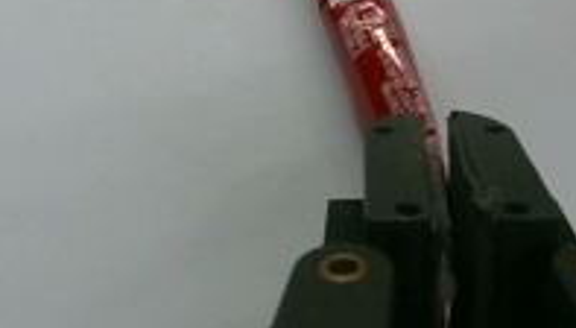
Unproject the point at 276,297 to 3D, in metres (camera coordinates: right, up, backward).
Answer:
(-0.002, -0.024, -0.120)

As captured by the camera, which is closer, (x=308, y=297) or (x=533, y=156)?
(x=308, y=297)

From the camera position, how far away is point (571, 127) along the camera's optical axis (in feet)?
0.438

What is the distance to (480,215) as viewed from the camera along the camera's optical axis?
75 millimetres

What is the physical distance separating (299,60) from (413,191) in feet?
0.257

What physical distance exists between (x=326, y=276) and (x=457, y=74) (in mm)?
90

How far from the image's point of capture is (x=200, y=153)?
140mm

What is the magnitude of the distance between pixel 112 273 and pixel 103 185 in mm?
20

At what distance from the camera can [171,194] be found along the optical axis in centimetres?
13.5

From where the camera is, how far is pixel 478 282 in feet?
0.252

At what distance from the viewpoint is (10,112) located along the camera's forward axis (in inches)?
5.95

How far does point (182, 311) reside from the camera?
0.121m

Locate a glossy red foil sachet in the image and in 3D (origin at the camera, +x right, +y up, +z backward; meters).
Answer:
[372,45], at (0.017, 0.024, -0.125)

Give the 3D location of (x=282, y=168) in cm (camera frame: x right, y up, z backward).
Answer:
(-0.1, -0.1, -13.6)

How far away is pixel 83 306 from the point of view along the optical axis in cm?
12.4

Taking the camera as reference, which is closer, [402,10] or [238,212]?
[238,212]

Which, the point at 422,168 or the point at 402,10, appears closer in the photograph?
the point at 422,168
